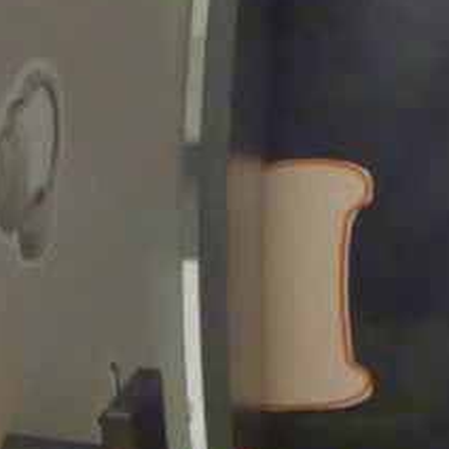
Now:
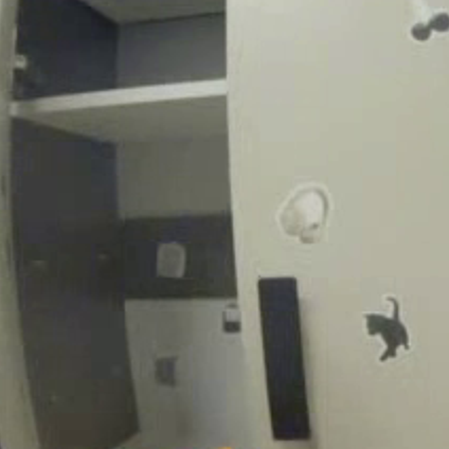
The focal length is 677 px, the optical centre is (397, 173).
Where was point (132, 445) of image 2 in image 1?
out of view
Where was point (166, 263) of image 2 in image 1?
out of view
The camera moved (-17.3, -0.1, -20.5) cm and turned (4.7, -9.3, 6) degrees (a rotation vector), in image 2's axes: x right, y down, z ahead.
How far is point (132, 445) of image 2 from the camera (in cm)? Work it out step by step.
Same point in image 1: out of view, so can't triangulate
Estimated depth: about 74.2 cm
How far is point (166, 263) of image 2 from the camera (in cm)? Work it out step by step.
Same point in image 1: out of view, so can't triangulate
Estimated depth: about 82.2 cm
